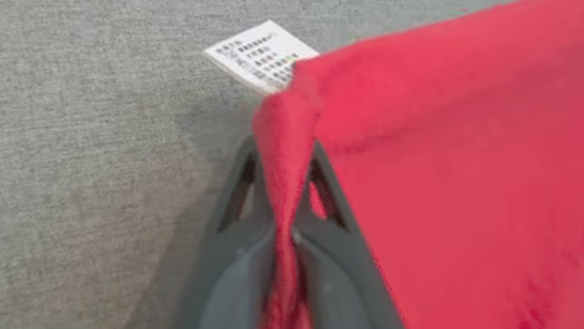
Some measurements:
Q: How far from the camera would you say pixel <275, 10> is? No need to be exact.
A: 8 inches
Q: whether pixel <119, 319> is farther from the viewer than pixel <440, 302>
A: nope
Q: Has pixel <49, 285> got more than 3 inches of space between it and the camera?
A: yep
